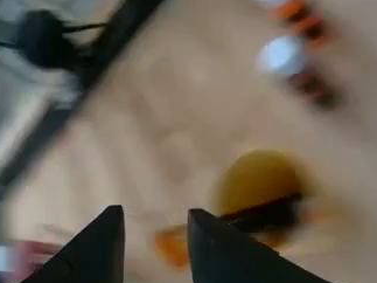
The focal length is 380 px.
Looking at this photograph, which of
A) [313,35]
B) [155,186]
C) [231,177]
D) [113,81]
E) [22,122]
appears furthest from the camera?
[22,122]

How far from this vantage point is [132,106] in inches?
22.86

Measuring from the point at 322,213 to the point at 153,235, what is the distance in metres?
0.207

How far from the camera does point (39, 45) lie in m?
0.555

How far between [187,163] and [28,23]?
0.330 metres

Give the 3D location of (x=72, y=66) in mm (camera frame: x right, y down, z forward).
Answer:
(-197, -129, 627)

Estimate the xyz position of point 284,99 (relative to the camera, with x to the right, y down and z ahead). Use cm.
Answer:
(9.9, -4.4, 42.7)

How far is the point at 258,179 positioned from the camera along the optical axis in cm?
32.5

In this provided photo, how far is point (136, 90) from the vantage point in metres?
0.588

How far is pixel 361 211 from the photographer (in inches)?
13.70

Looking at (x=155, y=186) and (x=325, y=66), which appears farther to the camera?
(x=155, y=186)

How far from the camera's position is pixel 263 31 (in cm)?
47.2

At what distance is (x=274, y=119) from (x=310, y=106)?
38 millimetres

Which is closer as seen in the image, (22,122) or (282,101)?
(282,101)

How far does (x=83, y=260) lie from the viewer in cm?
6.9

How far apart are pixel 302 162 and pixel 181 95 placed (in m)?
0.196

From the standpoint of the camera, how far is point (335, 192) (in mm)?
365
